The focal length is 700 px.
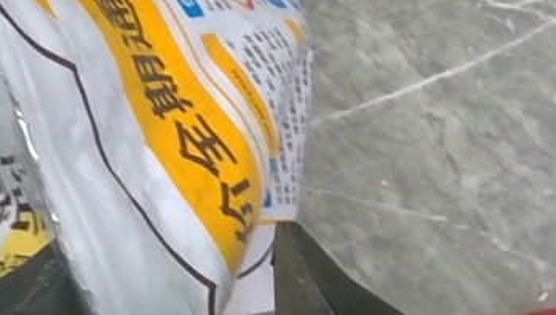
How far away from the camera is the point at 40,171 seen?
115 mm

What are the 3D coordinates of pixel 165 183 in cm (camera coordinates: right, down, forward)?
(-2.3, 0.5, 13.6)

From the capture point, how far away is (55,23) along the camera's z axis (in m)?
0.126

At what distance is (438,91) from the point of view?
448mm

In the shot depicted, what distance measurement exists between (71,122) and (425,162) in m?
0.346

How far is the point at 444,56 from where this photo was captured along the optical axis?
450 millimetres

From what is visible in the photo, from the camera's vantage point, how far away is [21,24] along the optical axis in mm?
118

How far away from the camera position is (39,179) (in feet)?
0.377

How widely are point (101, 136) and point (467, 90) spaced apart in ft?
1.191

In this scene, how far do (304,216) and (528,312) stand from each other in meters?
0.161

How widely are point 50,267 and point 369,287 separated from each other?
13.32 inches

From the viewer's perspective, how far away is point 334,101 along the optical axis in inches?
16.86

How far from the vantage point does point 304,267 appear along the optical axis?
0.113 meters

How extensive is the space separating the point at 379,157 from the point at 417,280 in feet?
0.260

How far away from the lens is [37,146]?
0.115 m

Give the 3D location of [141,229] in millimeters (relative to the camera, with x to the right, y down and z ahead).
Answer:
(-26, 13, 128)

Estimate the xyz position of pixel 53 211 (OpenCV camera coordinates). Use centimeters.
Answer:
(-3.8, 0.9, 11.6)

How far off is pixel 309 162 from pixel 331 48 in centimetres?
7.1
